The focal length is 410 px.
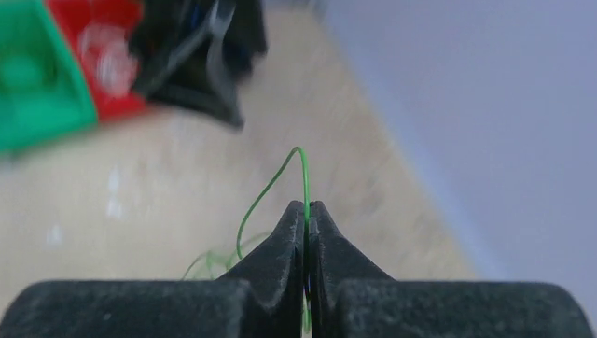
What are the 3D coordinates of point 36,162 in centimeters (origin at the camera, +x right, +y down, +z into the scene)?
(-32.3, -0.7, 50.6)

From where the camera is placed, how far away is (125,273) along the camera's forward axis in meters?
0.475

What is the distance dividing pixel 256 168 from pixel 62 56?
0.934 ft

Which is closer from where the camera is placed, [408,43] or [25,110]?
[25,110]

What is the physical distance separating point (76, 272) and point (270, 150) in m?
0.299

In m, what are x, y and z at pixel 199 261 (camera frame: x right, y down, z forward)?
(-0.123, 0.115, 0.507)

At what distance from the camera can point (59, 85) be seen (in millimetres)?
561

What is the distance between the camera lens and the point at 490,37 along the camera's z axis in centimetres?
55.1

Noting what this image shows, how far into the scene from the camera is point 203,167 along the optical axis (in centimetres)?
57.2

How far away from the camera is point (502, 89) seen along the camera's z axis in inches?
21.83

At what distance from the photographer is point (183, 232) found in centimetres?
51.9

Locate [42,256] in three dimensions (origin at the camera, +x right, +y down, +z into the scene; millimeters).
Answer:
(-286, 98, 459)

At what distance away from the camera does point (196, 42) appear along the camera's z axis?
0.230 metres

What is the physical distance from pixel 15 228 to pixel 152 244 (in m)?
0.149

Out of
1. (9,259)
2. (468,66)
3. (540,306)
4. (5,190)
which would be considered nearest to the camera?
(540,306)

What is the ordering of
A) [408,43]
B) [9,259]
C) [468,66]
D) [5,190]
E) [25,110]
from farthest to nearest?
1. [408,43]
2. [468,66]
3. [25,110]
4. [5,190]
5. [9,259]

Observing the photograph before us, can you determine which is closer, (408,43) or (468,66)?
(468,66)

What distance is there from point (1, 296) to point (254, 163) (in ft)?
1.086

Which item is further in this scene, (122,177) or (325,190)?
(325,190)

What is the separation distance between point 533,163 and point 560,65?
5.27 inches

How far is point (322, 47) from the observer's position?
77.1cm

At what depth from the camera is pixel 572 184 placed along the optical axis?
504 millimetres

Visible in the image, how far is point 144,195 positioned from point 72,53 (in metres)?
0.196
